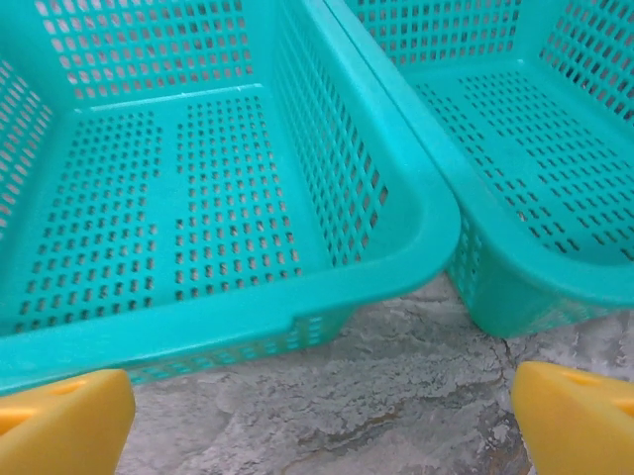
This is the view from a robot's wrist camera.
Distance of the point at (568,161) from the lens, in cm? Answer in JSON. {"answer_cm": 29.9}
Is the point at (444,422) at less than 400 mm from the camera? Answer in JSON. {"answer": true}
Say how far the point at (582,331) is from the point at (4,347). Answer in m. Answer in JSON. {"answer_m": 0.253}
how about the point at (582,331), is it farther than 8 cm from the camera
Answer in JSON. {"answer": true}
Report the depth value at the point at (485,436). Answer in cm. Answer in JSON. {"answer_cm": 17.7}
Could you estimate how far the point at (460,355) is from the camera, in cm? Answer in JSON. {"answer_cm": 20.3}
